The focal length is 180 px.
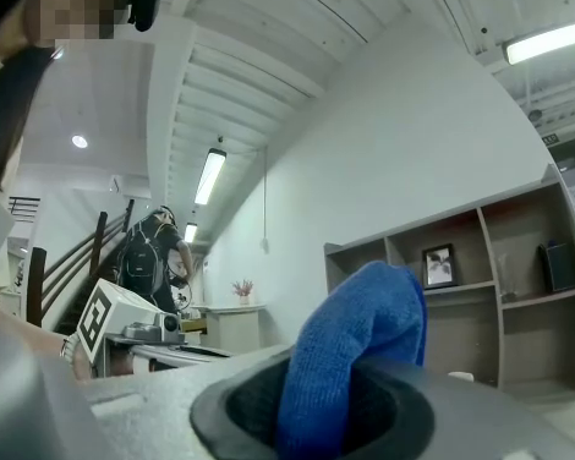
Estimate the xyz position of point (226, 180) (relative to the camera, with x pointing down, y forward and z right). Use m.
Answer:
(-0.796, 2.945, -0.971)

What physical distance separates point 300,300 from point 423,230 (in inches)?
37.39

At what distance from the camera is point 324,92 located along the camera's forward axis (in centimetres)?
144.2

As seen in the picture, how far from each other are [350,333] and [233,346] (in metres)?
1.387

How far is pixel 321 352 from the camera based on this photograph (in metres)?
0.065

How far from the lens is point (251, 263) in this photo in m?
2.068

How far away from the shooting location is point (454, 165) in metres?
0.545

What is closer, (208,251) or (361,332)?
(361,332)

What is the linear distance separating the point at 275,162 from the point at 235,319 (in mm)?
1577

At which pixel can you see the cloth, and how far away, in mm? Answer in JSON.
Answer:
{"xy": [348, 365], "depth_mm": 65}

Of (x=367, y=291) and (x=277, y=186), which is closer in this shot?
(x=367, y=291)

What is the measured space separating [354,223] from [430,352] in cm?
71.2

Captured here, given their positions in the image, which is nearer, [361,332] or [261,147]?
[361,332]

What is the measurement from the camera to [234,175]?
284.4 centimetres

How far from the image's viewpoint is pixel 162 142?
1815 mm

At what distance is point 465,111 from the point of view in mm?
508

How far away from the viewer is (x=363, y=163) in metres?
0.962

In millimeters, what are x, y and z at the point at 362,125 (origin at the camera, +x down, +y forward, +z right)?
(-657, 1014, 437)
